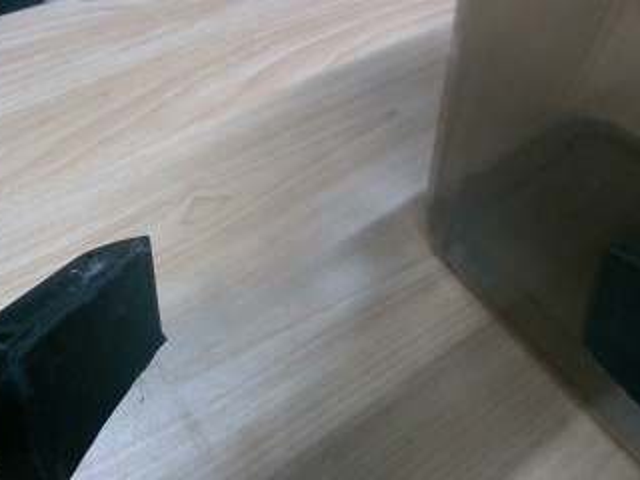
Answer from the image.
Compute the norm of the vector from the smoky box wall @ (589, 121) to the point at (613, 347).
(A) 4.3 centimetres
(B) 7.2 centimetres
(C) 2.6 centimetres

(A)

What's the length of the vector from the point at (439, 333) to the point at (443, 461)?
(A) 15.1 centimetres
(B) 2.1 centimetres
(C) 4.1 centimetres
(D) 7.9 centimetres

(C)

The point at (293, 457) is how far from the point at (159, 121)?
(A) 16.2 centimetres
(B) 34.6 centimetres

(A)

Determine whether the point at (111, 153) is positioned at a distance of less than 10 centimetres from the camera.
(A) No
(B) Yes

(A)

Distance of the smoky box wall @ (589, 121) from camera < 20 centimetres?
(A) Yes
(B) No

(A)

whats closer to the camera the point at (293, 457) or the point at (159, 121)
(A) the point at (293, 457)
(B) the point at (159, 121)

(A)

Distance of the point at (439, 333) from the lens?
(A) 25.0 centimetres
(B) 15.2 centimetres
(C) 41.1 centimetres

(B)

